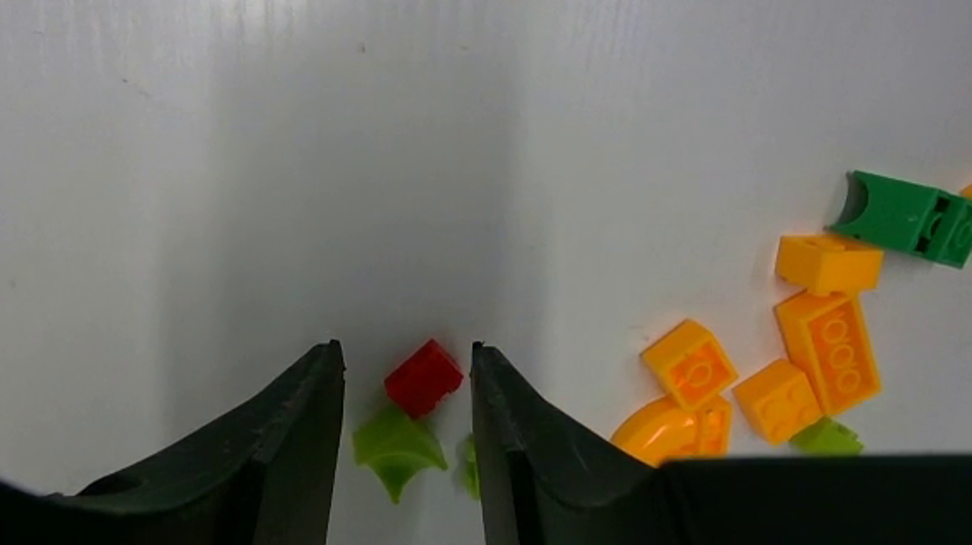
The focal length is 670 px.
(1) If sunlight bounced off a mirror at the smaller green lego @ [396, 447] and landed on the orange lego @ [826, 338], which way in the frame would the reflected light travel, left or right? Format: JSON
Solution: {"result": "right"}
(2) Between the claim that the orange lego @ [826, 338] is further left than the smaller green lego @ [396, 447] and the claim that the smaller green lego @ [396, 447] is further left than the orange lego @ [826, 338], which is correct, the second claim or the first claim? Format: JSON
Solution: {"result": "the second claim"}
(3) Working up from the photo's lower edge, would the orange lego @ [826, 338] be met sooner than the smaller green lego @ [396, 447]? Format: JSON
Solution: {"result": "no"}
